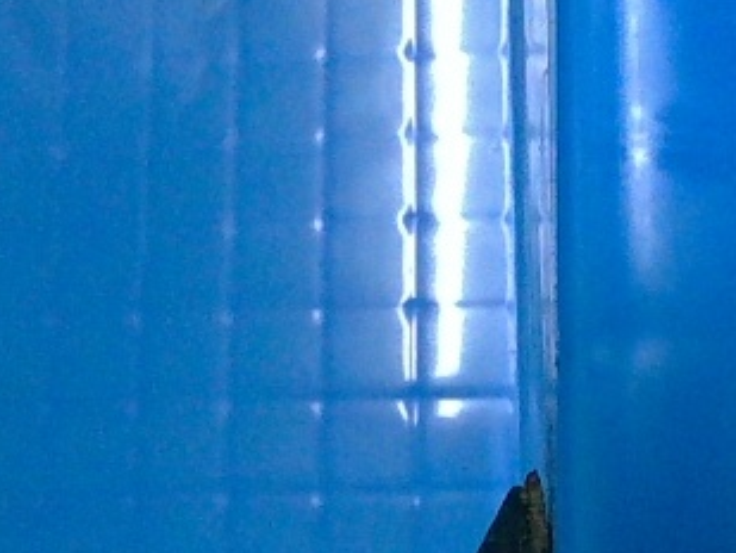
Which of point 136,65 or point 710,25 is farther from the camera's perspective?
point 136,65

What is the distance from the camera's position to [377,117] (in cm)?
23.7

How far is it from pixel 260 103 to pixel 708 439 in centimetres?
19.1

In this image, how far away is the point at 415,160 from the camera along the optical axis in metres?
0.235

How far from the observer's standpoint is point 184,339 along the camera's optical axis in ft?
0.759

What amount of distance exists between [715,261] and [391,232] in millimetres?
168

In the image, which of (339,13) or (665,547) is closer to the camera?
(665,547)

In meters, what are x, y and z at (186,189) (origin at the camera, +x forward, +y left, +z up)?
(0.239, 0.043, 0.021)

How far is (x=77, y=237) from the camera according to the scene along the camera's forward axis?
0.239 meters

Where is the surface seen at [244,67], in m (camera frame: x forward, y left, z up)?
(0.242, 0.030, 0.051)

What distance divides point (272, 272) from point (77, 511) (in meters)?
0.070

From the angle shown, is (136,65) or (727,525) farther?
(136,65)

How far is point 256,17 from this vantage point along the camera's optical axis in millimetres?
243

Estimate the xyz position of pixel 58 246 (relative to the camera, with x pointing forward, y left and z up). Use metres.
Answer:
(0.239, 0.072, 0.007)

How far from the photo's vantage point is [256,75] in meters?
0.241

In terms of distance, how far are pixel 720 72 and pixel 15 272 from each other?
20.3cm

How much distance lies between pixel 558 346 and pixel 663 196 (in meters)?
0.013

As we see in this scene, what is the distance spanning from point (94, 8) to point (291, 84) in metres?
0.053

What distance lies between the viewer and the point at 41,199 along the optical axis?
241 mm

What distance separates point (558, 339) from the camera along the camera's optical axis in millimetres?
67

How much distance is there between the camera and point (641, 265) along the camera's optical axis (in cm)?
6.6
